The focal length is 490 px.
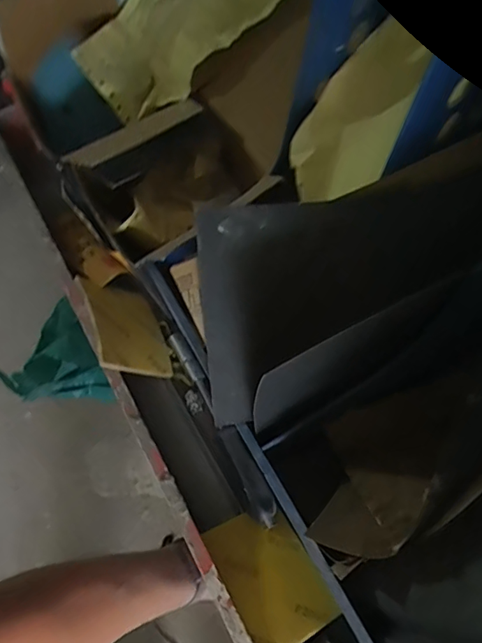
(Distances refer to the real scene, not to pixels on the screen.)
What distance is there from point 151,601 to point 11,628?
143 mm

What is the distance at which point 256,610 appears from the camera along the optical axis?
34.1cm

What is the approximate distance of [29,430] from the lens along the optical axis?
126.9cm

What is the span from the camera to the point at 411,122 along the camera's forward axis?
256 mm

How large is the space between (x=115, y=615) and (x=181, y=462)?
0.415ft

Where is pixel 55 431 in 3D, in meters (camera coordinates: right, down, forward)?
(-0.467, 0.280, 1.261)

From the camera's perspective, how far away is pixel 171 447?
438mm

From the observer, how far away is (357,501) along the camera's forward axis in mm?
289

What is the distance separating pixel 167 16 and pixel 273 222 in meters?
0.334

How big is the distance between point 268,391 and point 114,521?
0.899 metres

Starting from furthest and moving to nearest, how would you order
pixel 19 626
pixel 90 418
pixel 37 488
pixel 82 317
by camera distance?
1. pixel 37 488
2. pixel 90 418
3. pixel 82 317
4. pixel 19 626

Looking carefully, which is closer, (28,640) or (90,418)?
(28,640)

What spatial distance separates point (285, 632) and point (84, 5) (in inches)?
22.55

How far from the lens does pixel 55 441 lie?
1.288 meters

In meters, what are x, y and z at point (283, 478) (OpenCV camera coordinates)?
(0.035, 0.131, 0.403)

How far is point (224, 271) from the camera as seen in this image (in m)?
0.282

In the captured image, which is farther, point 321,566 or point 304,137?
point 304,137

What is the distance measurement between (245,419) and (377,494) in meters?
0.093

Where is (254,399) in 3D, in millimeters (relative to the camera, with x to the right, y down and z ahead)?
(9, 51, 315)

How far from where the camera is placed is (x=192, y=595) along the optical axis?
462 millimetres

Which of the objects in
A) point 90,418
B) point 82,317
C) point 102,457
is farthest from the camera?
point 90,418

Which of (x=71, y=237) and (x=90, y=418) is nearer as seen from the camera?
(x=71, y=237)

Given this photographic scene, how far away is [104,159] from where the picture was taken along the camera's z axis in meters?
0.396
